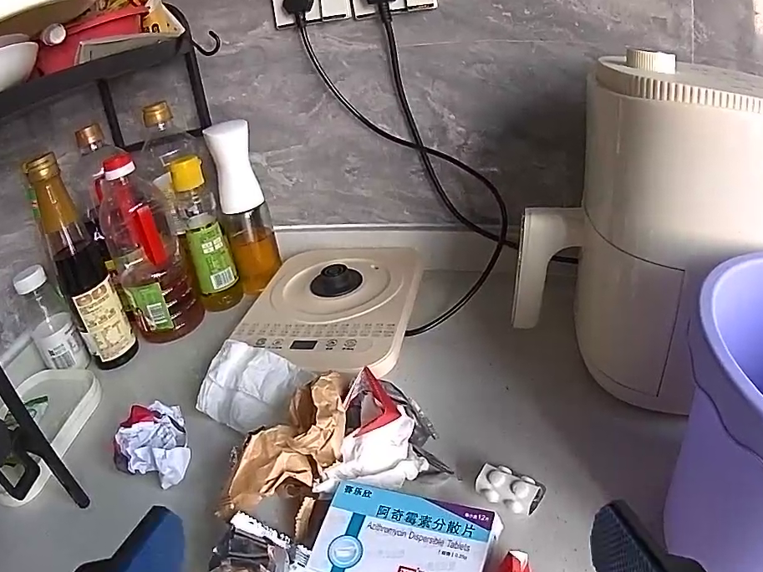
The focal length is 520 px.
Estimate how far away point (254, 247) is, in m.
0.572
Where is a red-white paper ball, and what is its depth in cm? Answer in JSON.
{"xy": [151, 438], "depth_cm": 36.4}
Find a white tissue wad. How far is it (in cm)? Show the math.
Position in the image: (252, 375)
Opposite edges: (230, 428), (271, 351)
Size in the image = sqrt((271 - 230)^2 + (428 - 351)^2) = 87 px
Physical size ≈ 7.4 cm
Depth = focal length * physical size / size in the image = 520 * 7.4 / 87 = 44.2 cm
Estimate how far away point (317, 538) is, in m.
0.300
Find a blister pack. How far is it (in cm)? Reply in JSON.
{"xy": [508, 487], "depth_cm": 31.6}
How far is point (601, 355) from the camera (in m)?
0.376
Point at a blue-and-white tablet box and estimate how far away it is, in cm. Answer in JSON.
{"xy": [404, 543], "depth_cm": 28.9}
